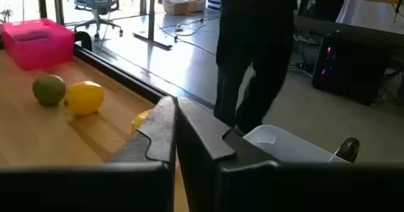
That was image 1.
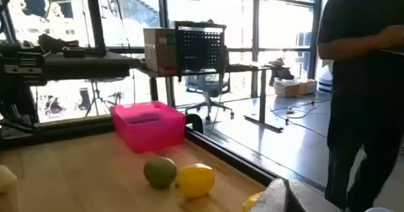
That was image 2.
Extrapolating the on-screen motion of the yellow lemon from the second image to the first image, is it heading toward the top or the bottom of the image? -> The top.
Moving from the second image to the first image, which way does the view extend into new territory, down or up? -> Down.
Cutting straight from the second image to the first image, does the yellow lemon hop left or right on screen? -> Left.
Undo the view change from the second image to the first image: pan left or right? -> Left.
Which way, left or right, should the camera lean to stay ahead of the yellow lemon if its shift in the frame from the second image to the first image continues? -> Left.
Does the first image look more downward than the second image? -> Yes.
